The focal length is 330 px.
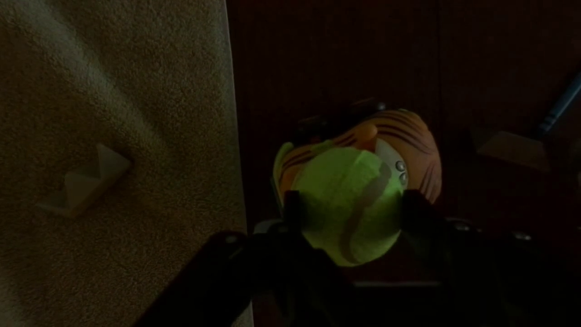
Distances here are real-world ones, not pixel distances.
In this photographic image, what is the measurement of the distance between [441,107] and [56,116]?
0.964 ft

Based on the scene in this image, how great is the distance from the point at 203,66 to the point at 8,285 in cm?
21.8

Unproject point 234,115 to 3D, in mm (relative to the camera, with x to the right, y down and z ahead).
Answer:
(-45, -39, 257)

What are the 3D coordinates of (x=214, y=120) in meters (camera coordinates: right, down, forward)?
(-0.060, -0.034, 0.252)

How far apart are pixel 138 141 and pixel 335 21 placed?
175 millimetres

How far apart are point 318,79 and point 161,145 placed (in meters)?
0.130

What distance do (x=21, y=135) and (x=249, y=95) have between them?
0.166 meters

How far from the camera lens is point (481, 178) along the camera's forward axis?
28.2cm

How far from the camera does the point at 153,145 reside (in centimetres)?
24.7

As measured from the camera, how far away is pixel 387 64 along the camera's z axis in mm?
265

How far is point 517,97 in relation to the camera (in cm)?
27.7

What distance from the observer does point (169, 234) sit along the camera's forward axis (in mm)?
257

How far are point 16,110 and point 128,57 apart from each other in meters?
0.086

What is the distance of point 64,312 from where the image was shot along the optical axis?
0.841 feet

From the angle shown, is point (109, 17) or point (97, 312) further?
point (97, 312)

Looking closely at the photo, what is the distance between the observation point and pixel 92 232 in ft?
0.823

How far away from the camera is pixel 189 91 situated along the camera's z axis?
9.77 inches

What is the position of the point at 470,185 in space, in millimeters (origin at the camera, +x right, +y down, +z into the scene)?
(151, 17, 283)

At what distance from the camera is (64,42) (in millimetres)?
234

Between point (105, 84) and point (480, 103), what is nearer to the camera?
point (105, 84)

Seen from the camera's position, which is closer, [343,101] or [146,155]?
[146,155]
